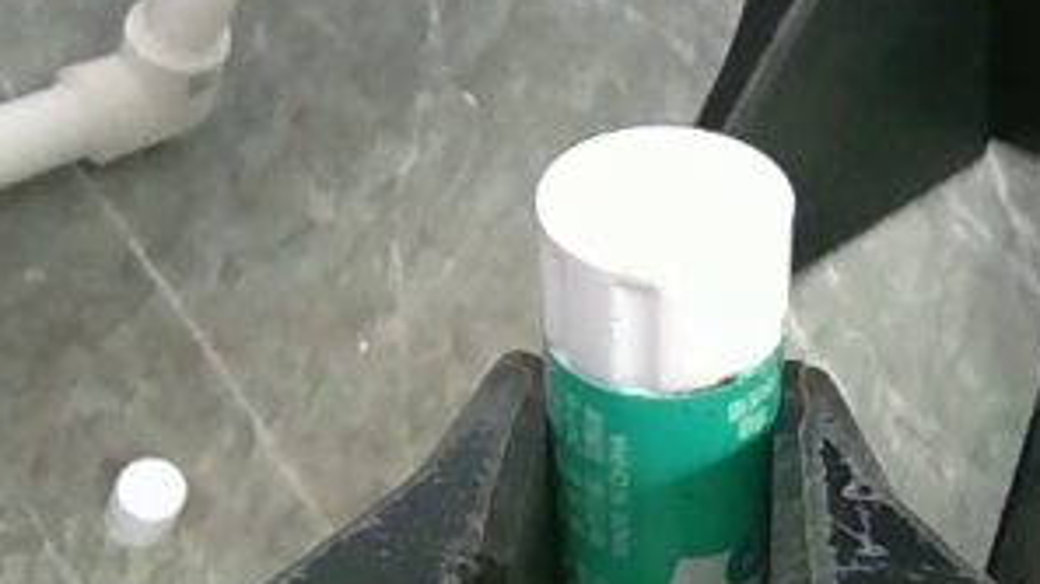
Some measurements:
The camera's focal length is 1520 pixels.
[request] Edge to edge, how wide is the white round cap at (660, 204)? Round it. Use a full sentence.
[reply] The physical width of the white round cap at (660, 204) comes out to 2 centimeters.
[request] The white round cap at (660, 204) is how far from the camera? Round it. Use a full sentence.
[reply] From the lens, the white round cap at (660, 204) is about 11 centimeters away.
